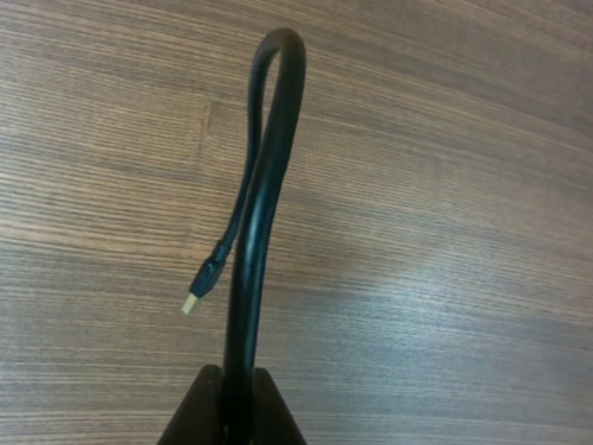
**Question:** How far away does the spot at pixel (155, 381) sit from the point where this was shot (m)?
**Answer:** Approx. 0.252 m.

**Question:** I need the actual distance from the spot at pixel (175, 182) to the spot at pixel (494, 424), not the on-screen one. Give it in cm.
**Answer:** Approx. 30.1 cm.

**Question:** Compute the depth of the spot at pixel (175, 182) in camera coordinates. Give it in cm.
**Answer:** Approx. 25.6 cm.

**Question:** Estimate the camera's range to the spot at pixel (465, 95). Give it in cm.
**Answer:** Approx. 34.6 cm.

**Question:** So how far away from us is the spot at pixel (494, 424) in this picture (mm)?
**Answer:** Approx. 361 mm.

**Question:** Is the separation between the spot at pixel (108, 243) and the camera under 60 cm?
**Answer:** Yes.

